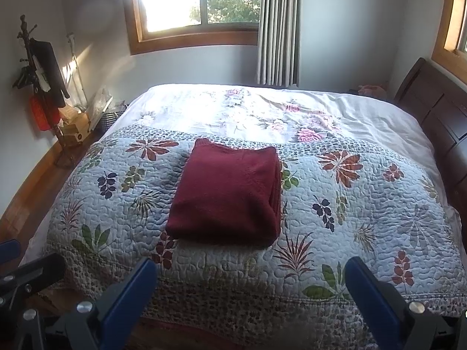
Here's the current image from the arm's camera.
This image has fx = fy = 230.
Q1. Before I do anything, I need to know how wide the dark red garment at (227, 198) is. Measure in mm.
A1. 234 millimeters.

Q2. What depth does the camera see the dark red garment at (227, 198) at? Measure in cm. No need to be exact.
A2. 47 centimeters.

